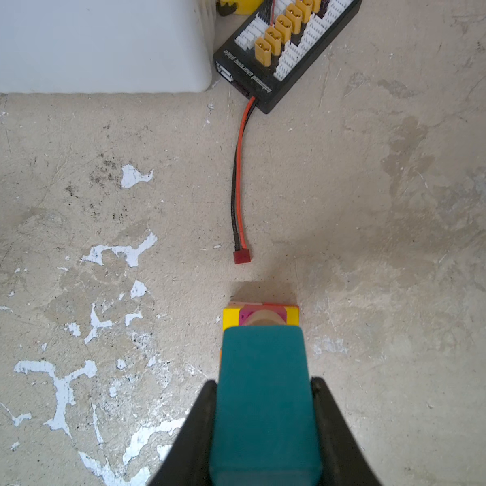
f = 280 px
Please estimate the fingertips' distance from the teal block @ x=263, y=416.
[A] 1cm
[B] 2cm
B
